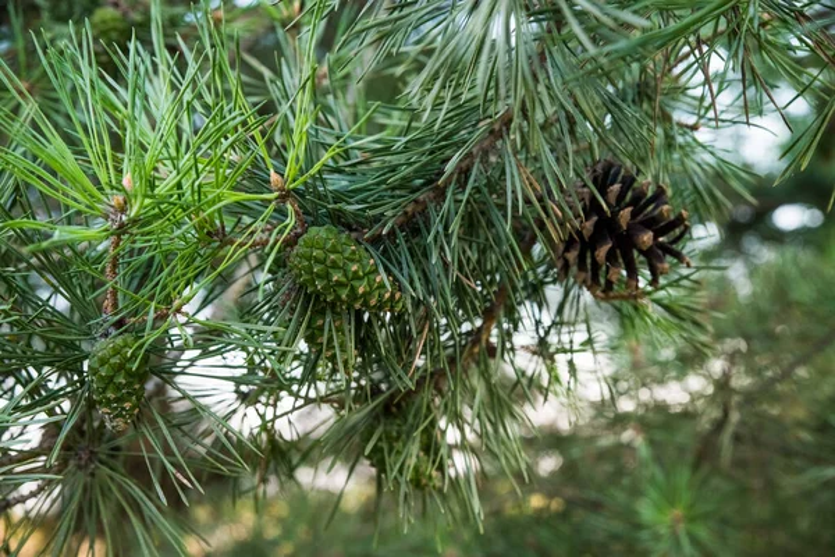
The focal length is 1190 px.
**How about the mature pine cone at 622,230, does it exceed 10 cm across?**
no

**For a two-finger grasp, how wide is the pine branch at 448,177 in cm?**
0.7 cm

**What's the z-distance of the pine branch at 448,177 from the camera in cm?**
49.4 cm

**I'm wondering whether the green pine cone at 341,272 is less wide than 6 cm.**
yes

**How far is the mature pine cone at 622,230 to the green pine cone at 341,272 in cm?**
13.2 cm

**How long is the green pine cone at 341,272 at its longest point in cm?**
4.5 cm

